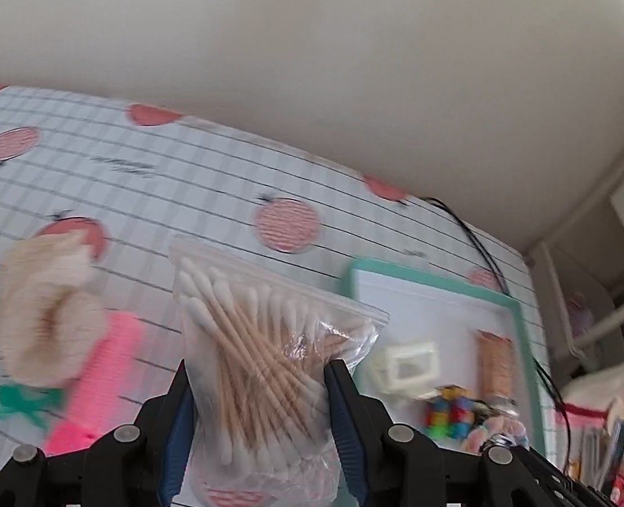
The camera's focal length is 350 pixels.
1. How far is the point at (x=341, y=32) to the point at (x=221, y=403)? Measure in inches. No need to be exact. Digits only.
16
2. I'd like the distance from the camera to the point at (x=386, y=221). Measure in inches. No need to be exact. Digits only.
15
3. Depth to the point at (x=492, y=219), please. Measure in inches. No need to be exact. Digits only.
21
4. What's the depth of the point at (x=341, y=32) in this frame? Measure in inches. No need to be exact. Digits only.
14
